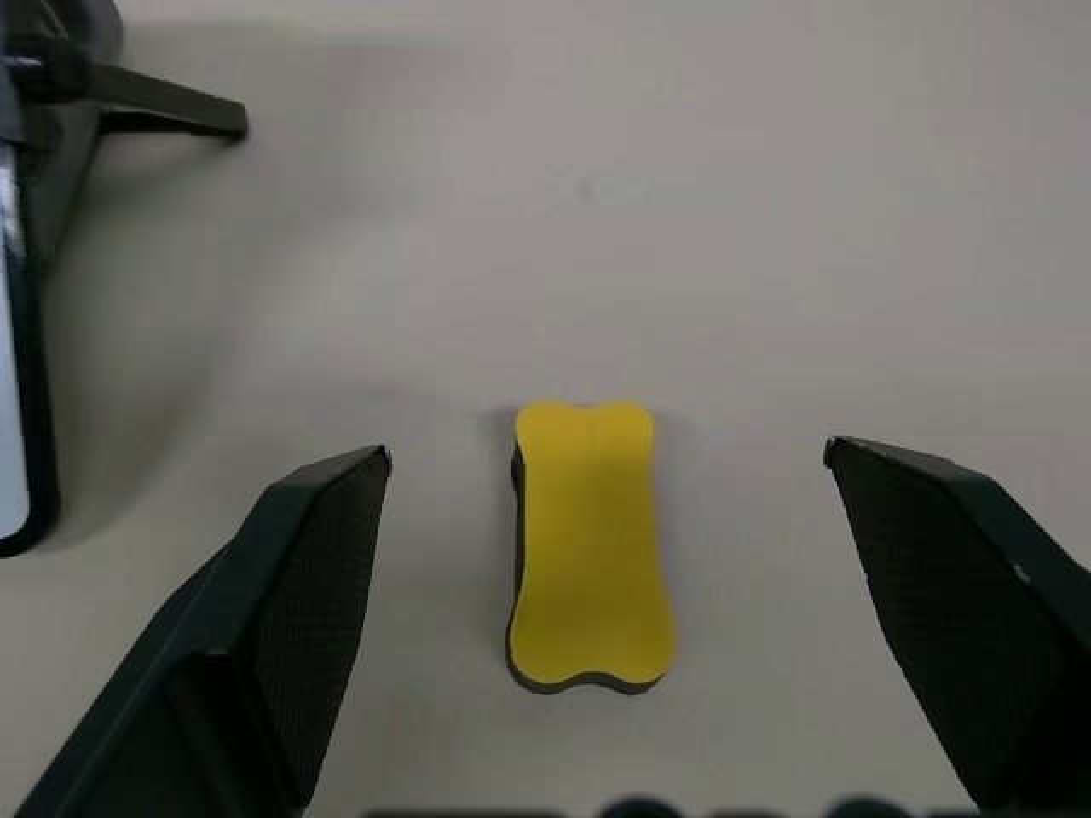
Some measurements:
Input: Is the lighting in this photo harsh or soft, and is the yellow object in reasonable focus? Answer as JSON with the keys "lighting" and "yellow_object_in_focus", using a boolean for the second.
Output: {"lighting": "soft", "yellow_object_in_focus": true}
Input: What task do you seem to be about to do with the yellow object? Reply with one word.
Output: Grasping
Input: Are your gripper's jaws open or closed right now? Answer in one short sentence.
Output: My gripper's jaws are open.
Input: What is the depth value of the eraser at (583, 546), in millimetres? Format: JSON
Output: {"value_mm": 162}
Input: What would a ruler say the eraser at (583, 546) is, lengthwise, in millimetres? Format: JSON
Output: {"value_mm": 69}
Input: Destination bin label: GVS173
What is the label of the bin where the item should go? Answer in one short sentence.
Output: The item should go in the bin labelled GVS173.
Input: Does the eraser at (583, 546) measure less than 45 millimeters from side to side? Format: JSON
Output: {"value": true}
